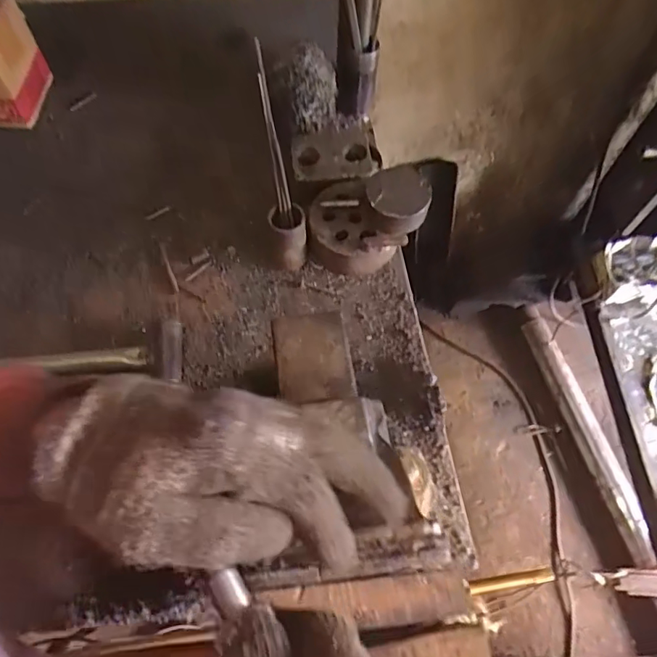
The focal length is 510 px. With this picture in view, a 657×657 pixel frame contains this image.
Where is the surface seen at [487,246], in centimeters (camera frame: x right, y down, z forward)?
(41.0, -21.2, 131.9)

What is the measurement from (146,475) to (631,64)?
3.937 ft

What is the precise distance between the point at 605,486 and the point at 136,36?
4.490 feet

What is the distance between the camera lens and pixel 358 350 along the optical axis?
563 millimetres

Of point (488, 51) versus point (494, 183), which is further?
point (494, 183)

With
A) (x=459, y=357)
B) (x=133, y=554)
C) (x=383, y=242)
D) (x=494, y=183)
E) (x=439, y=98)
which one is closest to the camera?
(x=133, y=554)

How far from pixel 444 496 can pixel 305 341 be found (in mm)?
211

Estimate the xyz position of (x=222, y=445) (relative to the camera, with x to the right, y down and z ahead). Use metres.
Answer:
(-0.048, 0.053, 0.231)

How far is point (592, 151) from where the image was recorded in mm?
1247

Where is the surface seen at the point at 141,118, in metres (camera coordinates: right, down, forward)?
(-0.327, -0.367, 0.895)

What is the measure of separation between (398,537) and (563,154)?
1.221m

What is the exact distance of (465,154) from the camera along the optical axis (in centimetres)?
118.2

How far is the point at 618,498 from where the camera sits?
4.061 feet

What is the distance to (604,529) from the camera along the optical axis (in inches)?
48.02

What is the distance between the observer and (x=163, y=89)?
899 millimetres

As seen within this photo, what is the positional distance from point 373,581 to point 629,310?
40.52 inches

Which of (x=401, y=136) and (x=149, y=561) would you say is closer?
(x=149, y=561)

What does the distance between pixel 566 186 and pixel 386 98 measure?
60.8cm

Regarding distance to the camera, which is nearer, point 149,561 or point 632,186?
point 149,561

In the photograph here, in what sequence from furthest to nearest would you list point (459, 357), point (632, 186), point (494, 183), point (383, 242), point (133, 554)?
point (459, 357)
point (494, 183)
point (632, 186)
point (383, 242)
point (133, 554)

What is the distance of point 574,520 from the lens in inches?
49.46

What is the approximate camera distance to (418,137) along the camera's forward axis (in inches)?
46.24

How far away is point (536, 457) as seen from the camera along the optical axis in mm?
1327
